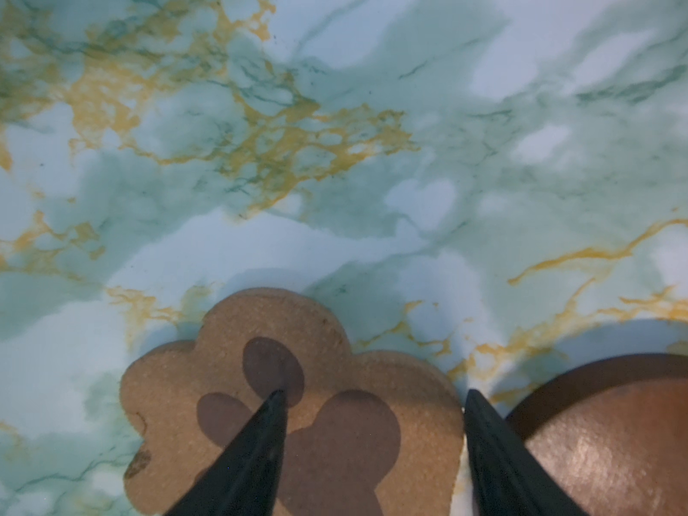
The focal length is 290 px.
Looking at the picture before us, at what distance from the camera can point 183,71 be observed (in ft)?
0.301

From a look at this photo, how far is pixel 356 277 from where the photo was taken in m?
0.096

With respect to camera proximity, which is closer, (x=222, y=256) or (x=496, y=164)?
(x=496, y=164)

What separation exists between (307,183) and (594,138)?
0.279 feet

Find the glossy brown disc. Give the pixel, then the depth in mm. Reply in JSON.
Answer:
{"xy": [640, 437], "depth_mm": 79}

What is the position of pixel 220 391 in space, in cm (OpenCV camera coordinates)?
(-4.2, 4.3, 10.8)

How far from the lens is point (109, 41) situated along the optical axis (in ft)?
0.309

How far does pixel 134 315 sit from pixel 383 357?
0.301ft

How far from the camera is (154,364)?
0.112 m

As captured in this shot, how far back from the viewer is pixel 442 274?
90mm

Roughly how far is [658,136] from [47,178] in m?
0.193

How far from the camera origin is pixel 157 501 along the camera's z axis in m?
0.124

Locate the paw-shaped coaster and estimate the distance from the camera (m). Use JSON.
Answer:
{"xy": [345, 437], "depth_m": 0.102}

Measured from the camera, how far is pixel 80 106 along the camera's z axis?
101mm

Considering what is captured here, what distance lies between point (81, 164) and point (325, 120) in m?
0.085

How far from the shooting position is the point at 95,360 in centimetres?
12.3

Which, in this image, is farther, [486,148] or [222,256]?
[222,256]

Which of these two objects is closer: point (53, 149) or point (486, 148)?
point (486, 148)

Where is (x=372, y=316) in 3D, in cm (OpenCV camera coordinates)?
(1.0, 1.8, 9.8)
